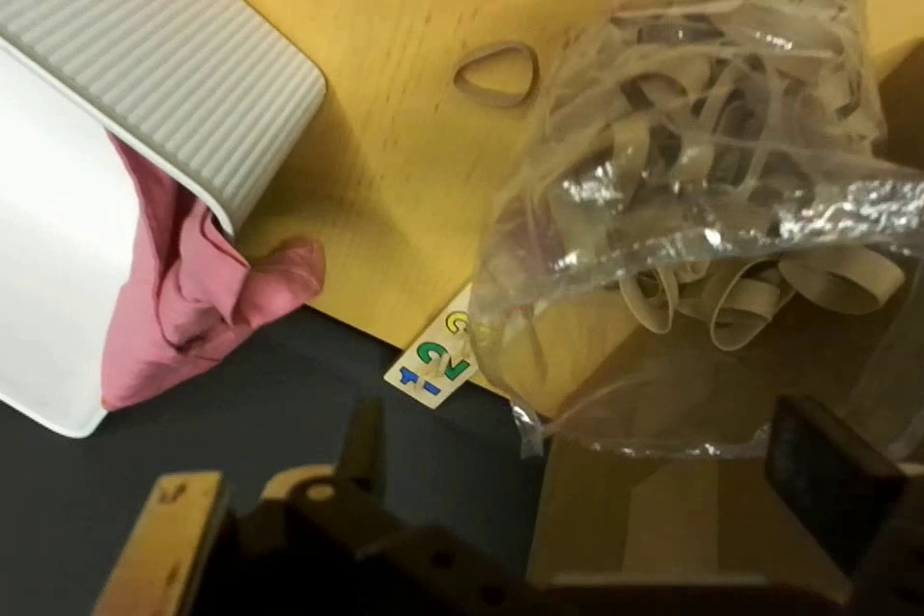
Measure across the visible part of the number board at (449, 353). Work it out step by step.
Physical span ≈ 5.6 cm
Edge pixels: (424, 330), (474, 376)
Apparent span = √((474 − 424)² + (376 − 330)²) = 68 px
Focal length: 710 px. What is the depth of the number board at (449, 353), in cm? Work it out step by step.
Depth = focal length × physical span / apparent span = 710 × 5.6 / 68 = 58.5 cm
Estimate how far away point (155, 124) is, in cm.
32.3
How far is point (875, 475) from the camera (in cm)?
11.8
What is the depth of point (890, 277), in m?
0.249
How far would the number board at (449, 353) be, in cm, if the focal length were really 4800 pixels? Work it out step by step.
Depth = focal length × physical span / apparent span = 4800 × 5.6 / 68 = 395.3 cm
